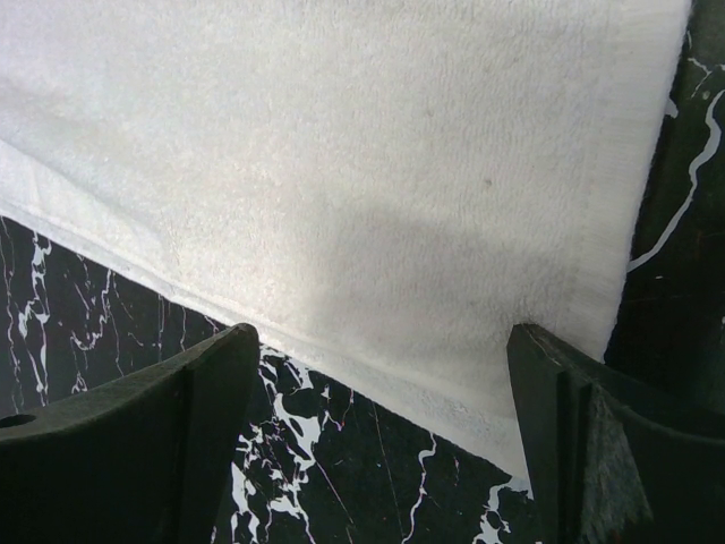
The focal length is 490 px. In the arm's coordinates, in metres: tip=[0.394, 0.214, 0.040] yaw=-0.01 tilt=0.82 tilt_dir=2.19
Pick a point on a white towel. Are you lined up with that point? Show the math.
White towel: pixel (350, 167)
Going straight down, the gripper lands at: (416, 315)
Error right in the picture ≈ -0.024 m
Error up in the picture ≈ 0.049 m
Picture right, in the arm's axes = (cos(yaw), sin(yaw)) = (cos(-0.01), sin(-0.01)) = (1.000, -0.010)
Picture up, in the arm's axes = (-sin(yaw), cos(yaw)) = (0.010, 1.000)
Move = error right · picture right + error up · picture up = -0.024 · (1.000, -0.010) + 0.049 · (0.010, 1.000) = (-0.024, 0.049) m
New position = tip + move = (0.394, 0.214) + (-0.024, 0.049) = (0.370, 0.263) m
Length of the move = √((-0.024)² + 0.049²) = 0.055 m
Lined up (within 0.02 m)? 0.055 ≥ 0.02, so no
